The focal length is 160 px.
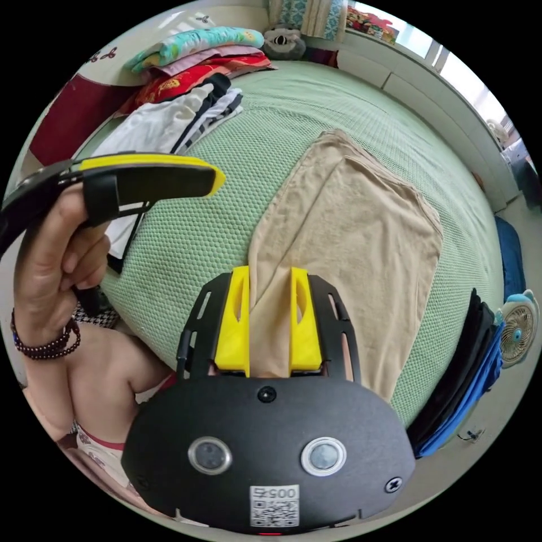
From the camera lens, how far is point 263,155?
19.7 cm

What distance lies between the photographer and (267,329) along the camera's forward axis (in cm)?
15.9

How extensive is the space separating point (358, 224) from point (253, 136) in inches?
8.65

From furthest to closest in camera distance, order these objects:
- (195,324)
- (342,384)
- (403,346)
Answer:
1. (403,346)
2. (195,324)
3. (342,384)

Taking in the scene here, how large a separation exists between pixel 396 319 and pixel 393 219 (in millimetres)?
141

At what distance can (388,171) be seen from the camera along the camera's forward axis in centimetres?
20.6

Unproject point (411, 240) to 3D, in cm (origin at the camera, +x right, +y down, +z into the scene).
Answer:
(21.1, -5.1, 18.2)

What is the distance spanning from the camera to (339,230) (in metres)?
0.178

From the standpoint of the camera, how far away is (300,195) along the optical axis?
7.47 inches

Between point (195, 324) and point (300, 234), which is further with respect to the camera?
point (300, 234)

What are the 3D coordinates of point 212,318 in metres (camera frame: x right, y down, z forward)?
(-0.032, 0.023, 0.077)

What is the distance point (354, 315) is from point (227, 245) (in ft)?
0.560

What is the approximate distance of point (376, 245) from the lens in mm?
179

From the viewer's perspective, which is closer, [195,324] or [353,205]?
[195,324]

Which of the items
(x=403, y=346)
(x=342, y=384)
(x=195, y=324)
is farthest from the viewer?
(x=403, y=346)

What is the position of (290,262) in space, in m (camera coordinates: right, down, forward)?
(0.020, -0.013, 0.172)

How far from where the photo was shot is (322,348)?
0.215ft

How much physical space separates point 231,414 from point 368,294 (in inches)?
7.48

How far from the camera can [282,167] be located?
0.640 feet

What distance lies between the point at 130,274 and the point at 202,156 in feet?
0.694

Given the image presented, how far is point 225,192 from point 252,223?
5.9 cm

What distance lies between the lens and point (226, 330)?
0.239 ft
